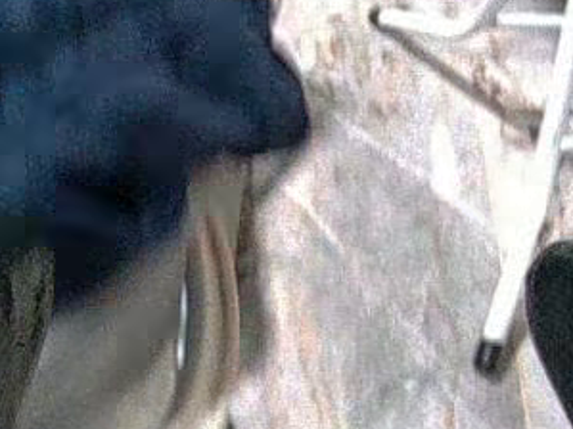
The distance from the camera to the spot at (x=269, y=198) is 989 millimetres.
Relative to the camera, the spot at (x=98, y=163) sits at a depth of 134 millimetres.
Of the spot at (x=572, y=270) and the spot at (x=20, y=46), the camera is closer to the spot at (x=572, y=270).
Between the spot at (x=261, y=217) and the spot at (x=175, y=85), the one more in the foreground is the spot at (x=175, y=85).
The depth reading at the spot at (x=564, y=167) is 1052 millimetres.
